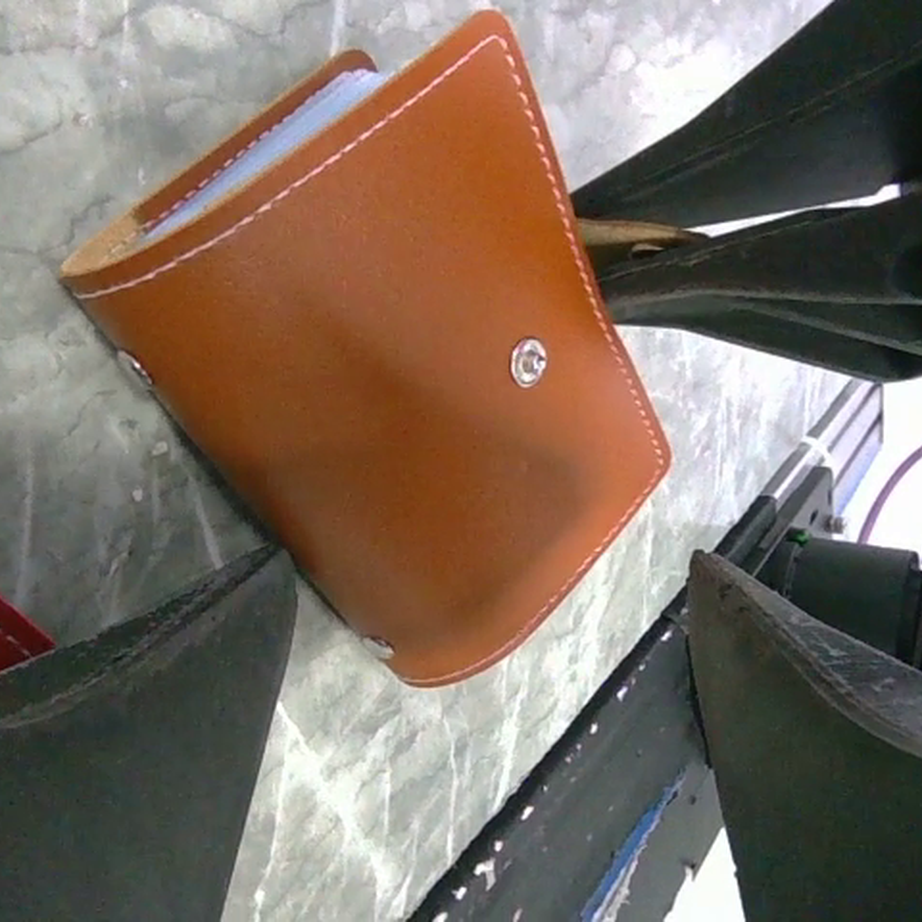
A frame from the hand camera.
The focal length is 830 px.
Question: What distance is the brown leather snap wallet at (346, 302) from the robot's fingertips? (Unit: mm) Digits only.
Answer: 53

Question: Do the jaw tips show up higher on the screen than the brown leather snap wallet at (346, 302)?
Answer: no

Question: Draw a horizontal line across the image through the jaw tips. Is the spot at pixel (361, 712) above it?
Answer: no

